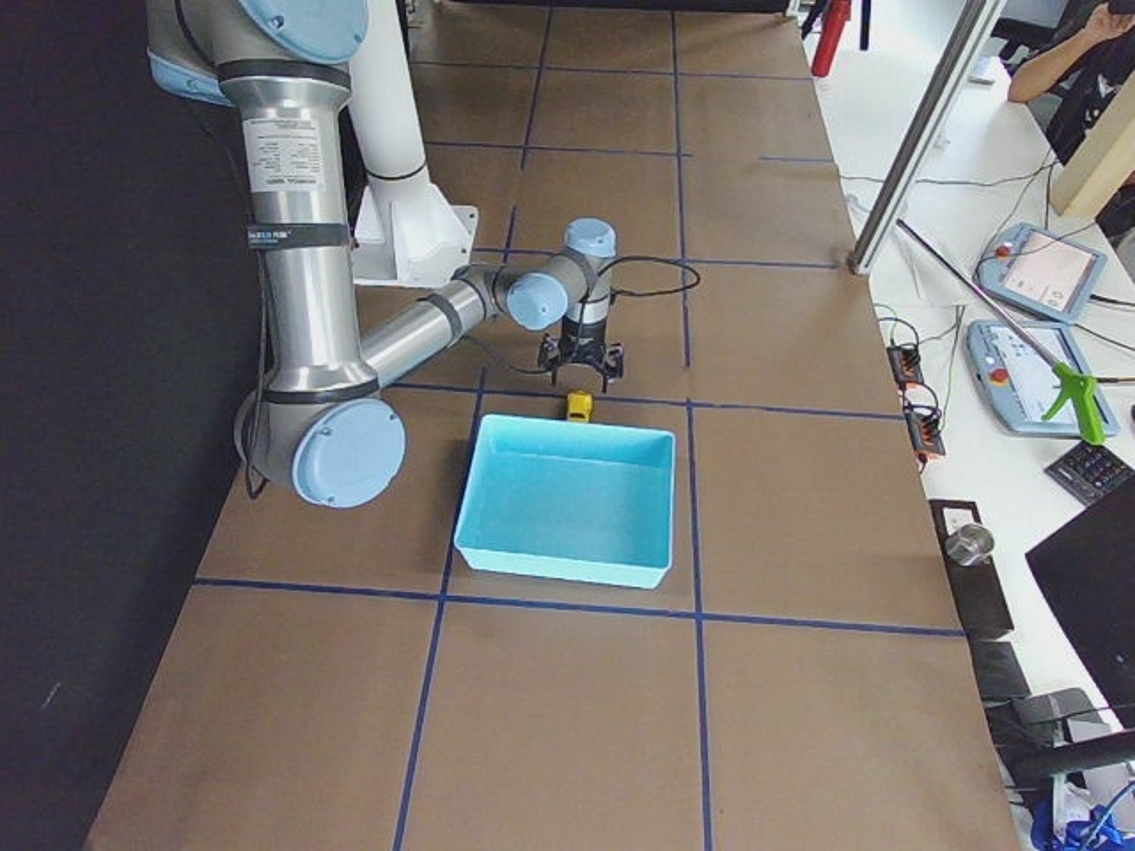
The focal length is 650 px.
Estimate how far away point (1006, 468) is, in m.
1.277
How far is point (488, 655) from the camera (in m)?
0.976
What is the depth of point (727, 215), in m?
1.563
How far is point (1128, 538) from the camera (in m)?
0.817
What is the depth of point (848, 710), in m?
0.928
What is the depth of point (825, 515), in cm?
110.7
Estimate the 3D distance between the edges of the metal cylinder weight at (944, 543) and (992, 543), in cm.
7.8
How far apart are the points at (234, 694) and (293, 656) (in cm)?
9.0
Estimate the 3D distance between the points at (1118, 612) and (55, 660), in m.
1.412
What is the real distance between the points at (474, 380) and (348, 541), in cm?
38.1
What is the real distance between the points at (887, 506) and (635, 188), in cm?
95.2
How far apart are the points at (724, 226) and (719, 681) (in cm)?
102.6
